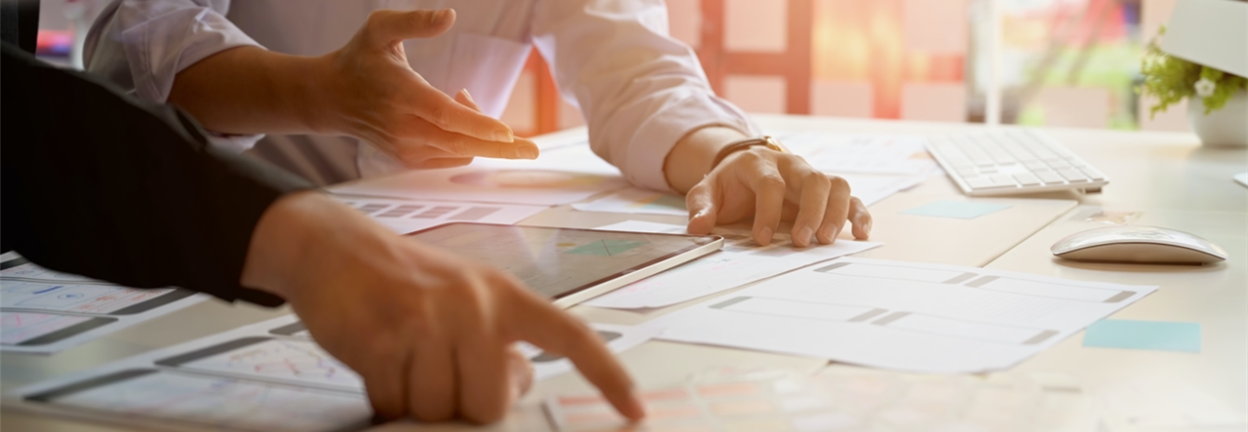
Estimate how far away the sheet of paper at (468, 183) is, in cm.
131.2
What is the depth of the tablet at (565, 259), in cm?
85.5
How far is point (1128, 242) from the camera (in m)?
0.82
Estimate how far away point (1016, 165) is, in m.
1.32
